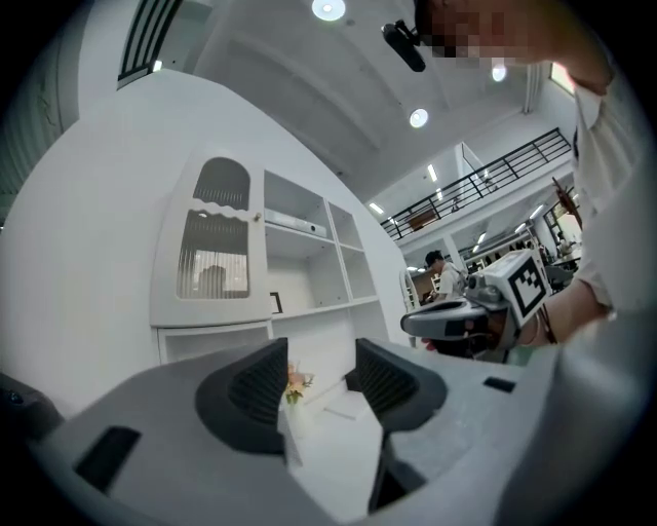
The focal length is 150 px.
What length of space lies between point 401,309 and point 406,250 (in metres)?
3.214

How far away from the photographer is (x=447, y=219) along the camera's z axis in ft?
11.913

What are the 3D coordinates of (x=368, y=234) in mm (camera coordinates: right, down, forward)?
(485, -356, 1844)

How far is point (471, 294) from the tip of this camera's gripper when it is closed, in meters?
0.216

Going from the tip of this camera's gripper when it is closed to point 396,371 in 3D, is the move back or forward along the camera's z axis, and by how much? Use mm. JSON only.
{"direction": "back", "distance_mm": 54}

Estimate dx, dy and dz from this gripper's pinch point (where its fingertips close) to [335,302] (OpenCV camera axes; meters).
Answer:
(0.026, 0.140, 0.644)

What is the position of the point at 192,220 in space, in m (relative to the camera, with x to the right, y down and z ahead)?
(-0.372, -0.119, 0.336)

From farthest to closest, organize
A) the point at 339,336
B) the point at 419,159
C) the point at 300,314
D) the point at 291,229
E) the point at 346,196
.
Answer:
the point at 419,159 → the point at 346,196 → the point at 339,336 → the point at 291,229 → the point at 300,314

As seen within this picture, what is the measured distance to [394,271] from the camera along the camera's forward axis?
2.074 m

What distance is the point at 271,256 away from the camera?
0.757 meters

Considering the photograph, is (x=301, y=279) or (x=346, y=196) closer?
(x=301, y=279)

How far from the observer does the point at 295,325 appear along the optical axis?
710mm

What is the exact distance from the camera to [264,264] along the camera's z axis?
1.483 feet

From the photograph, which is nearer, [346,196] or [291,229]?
[291,229]

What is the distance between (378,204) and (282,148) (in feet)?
18.313

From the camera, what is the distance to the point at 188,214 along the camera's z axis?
1.085 feet

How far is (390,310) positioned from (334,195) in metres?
1.368

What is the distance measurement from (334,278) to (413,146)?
19.421 ft

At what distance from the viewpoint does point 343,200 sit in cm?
173.3

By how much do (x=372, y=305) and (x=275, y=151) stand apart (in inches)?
58.28

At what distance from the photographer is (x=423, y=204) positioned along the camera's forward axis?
177.05 inches

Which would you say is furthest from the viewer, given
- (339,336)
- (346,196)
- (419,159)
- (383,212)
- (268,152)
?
(383,212)

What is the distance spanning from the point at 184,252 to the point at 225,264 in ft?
0.363

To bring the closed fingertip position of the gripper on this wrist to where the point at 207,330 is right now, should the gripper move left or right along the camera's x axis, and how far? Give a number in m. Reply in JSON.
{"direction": "left", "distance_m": 0.291}

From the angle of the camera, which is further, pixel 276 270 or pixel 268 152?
pixel 268 152

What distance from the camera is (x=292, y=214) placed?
3.139 ft

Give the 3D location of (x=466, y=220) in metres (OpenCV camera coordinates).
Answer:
(3.785, -1.191, 3.330)
